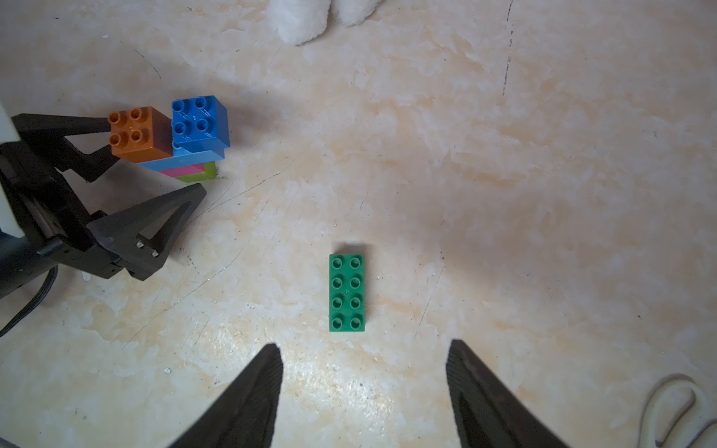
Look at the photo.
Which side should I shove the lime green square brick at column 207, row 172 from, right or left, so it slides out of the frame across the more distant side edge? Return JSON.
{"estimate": "left"}
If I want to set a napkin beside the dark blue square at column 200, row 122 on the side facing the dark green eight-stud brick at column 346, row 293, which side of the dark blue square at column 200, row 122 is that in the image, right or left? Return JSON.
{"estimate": "right"}
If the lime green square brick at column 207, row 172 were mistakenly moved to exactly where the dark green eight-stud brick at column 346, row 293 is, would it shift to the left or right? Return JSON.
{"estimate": "right"}
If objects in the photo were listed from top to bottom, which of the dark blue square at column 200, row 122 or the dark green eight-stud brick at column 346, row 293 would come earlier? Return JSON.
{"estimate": "the dark blue square"}
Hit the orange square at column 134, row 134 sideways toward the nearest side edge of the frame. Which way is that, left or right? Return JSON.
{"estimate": "left"}
